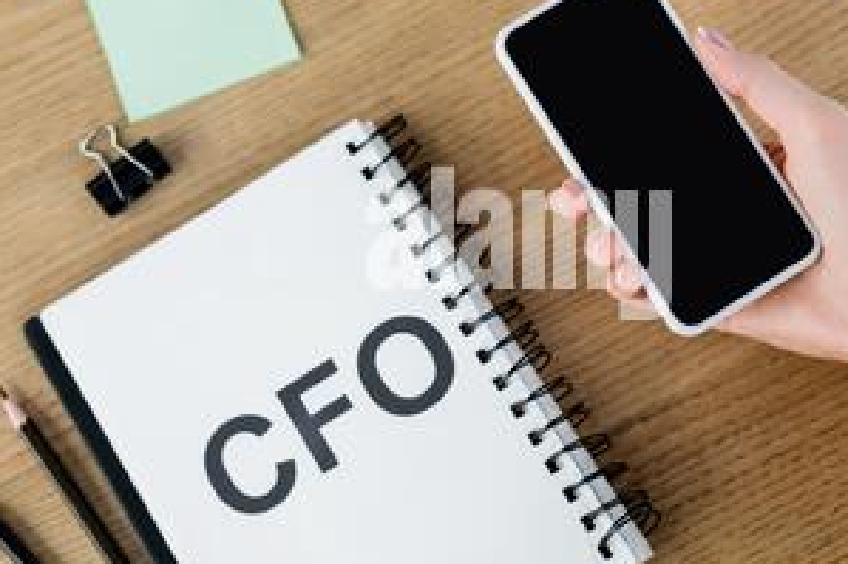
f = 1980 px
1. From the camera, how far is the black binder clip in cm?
84.7 centimeters.
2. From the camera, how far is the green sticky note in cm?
86.3 centimeters.
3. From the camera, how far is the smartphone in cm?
80.3 centimeters.
